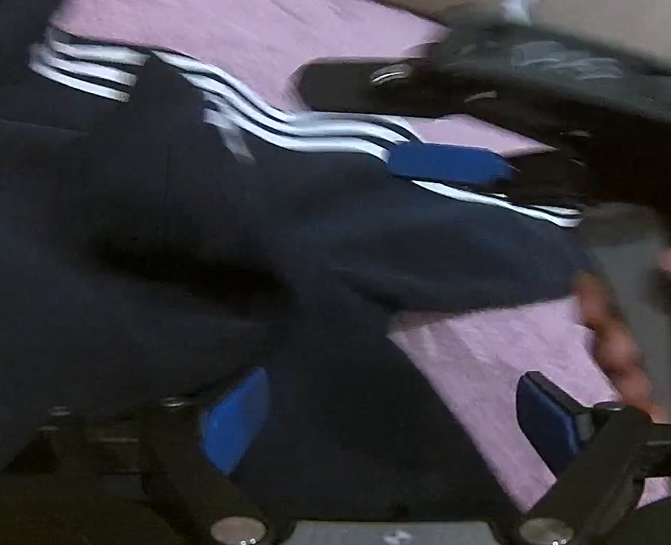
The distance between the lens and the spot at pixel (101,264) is 19.9 cm.
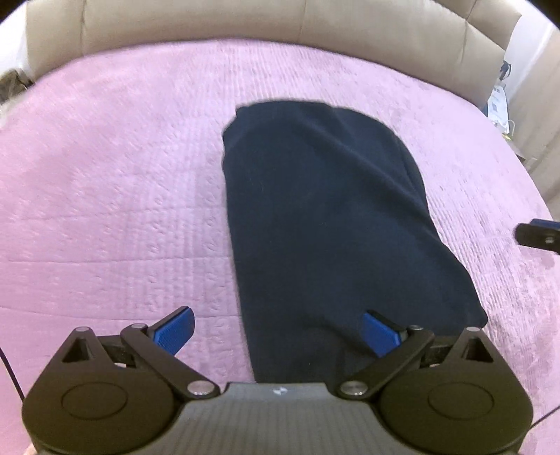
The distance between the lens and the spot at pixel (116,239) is 23.5 cm.
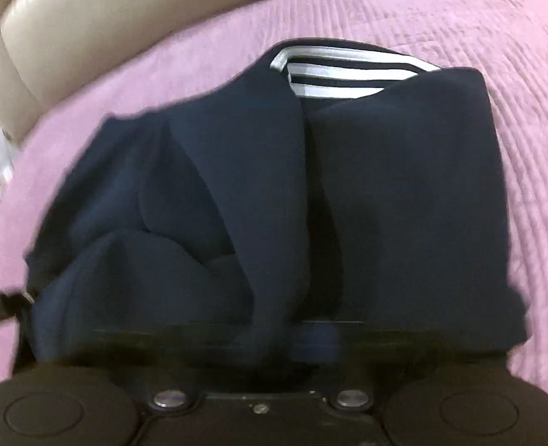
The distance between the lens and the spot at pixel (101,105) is 48.9 cm.
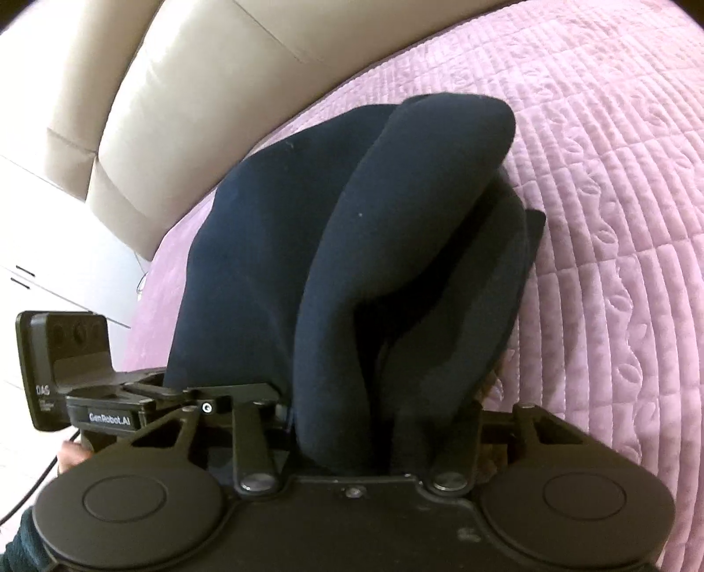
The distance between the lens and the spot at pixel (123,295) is 132.8 cm.
